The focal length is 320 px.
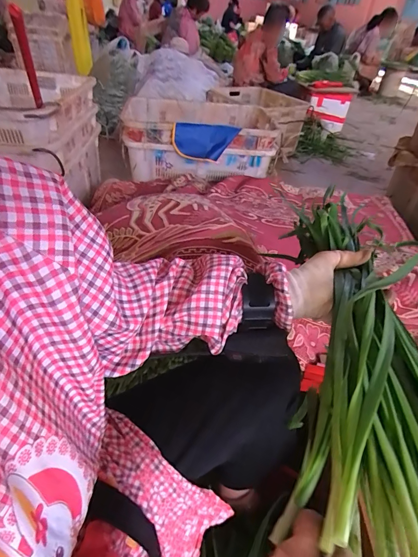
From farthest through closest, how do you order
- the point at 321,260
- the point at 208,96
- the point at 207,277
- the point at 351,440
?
1. the point at 208,96
2. the point at 321,260
3. the point at 207,277
4. the point at 351,440

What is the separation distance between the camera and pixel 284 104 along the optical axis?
215.3 centimetres

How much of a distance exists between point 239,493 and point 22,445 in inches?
20.01

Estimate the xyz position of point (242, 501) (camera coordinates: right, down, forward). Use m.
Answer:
(0.060, 0.406, 0.590)

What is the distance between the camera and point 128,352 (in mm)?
350

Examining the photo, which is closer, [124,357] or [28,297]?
[28,297]

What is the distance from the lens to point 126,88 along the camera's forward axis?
2.08 meters

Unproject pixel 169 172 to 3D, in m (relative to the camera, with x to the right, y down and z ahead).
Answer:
(-0.172, -0.461, 1.402)

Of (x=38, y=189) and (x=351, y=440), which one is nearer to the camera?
(x=38, y=189)

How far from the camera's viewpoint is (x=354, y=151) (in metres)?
2.54

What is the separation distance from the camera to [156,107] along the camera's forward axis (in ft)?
5.13

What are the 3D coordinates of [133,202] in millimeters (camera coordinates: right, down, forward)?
(-190, -191, 812)

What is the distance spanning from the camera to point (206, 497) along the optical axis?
0.43 m

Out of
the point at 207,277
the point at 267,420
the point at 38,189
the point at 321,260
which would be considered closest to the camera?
the point at 38,189

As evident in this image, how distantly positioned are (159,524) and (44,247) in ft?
1.18

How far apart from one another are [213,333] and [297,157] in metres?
2.34

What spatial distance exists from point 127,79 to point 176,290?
2208mm

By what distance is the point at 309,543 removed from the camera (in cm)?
20.3

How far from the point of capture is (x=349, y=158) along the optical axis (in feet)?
8.17

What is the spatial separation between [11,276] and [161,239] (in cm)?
42.0

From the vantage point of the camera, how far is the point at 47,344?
0.811 feet

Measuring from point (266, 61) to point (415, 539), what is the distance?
8.769 ft

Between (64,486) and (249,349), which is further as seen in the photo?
(249,349)
